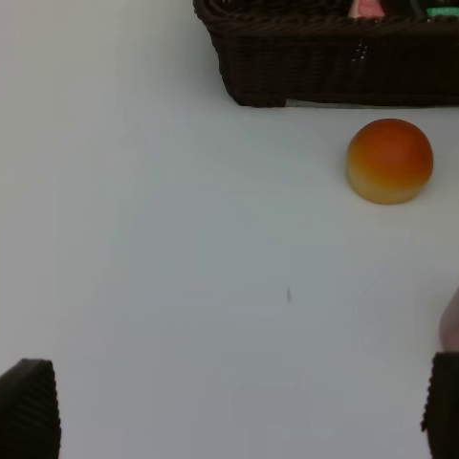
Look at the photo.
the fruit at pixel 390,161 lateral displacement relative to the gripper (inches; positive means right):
+5
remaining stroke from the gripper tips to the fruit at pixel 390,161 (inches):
13
